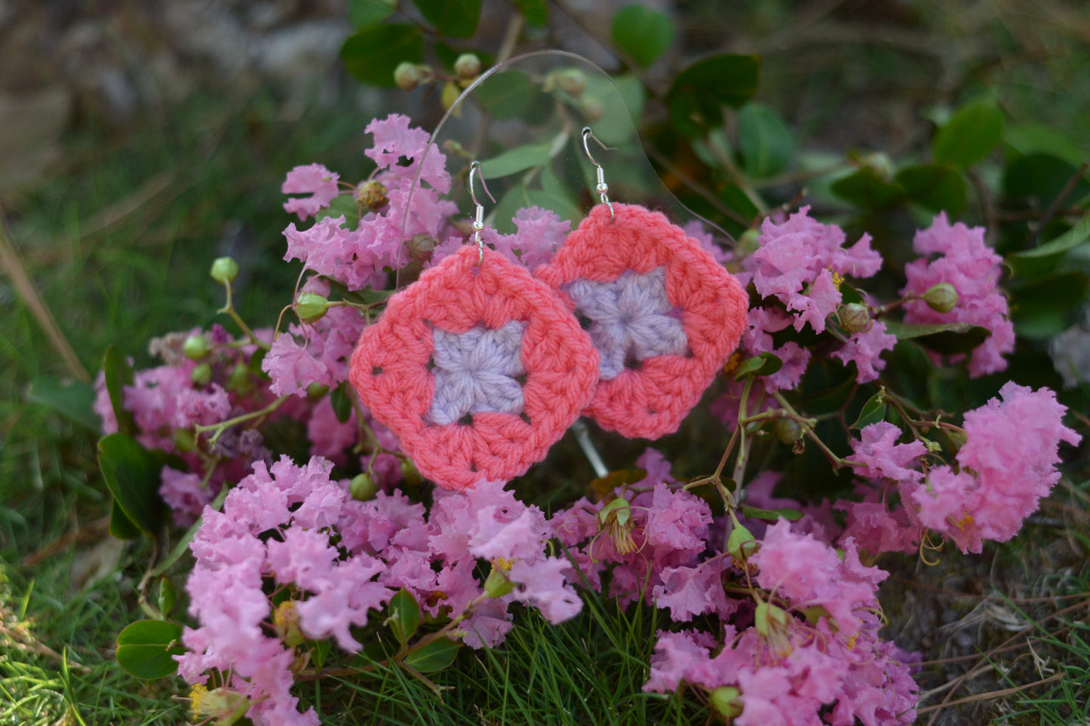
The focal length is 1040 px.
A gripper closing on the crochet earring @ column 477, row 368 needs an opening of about 6.2 cm.
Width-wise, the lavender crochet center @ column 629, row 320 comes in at 3.3 cm.
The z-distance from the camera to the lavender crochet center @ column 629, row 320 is 28.2 cm.
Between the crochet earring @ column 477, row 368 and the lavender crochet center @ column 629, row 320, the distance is 4.4 cm.
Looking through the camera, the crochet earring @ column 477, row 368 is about 27.2 cm away.
